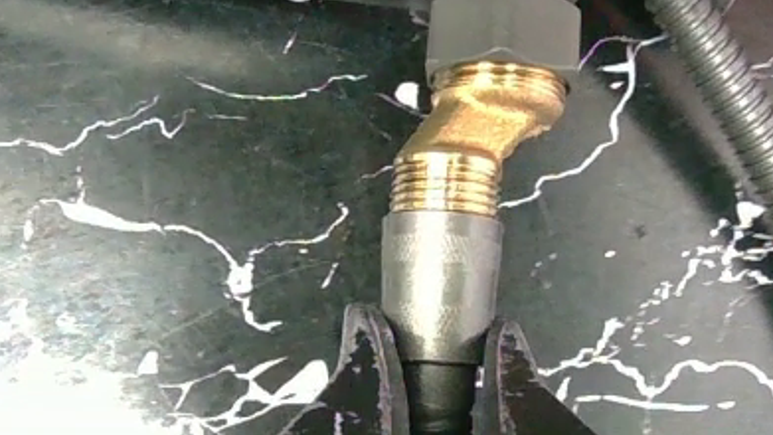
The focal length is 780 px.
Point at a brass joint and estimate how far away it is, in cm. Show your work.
Pixel: (491, 107)
Edges: (442, 210), (514, 63)
Size in the image = √((514 − 442)² + (210 − 63)²) = 164 px
Physical size ≈ 2.9 cm
Distance = focal length × physical size / size in the image = 780 × 2.9 / 164 = 13.8 cm
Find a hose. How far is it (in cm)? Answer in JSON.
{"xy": [685, 12], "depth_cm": 18.3}
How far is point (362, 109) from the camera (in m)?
0.181
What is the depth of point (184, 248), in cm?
16.6
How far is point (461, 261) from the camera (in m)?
0.130
